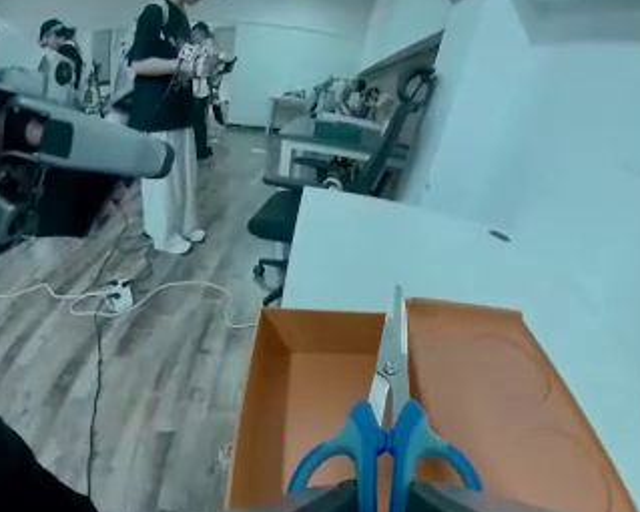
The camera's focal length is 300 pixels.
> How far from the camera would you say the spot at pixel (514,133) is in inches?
35.8
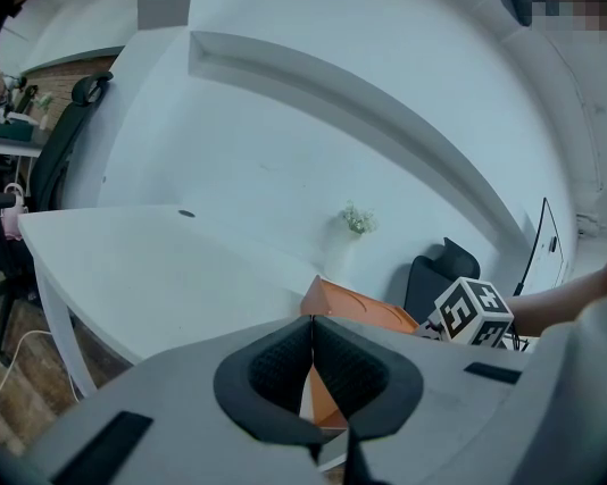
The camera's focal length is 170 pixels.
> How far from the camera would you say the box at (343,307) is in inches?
12.0
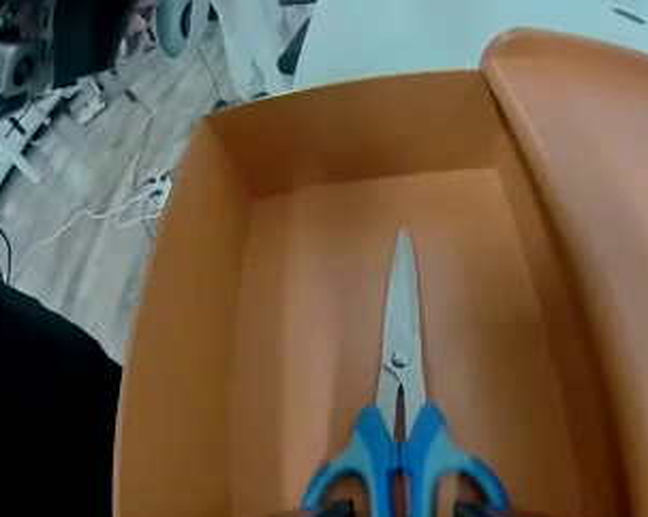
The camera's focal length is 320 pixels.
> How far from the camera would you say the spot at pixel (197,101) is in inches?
86.5
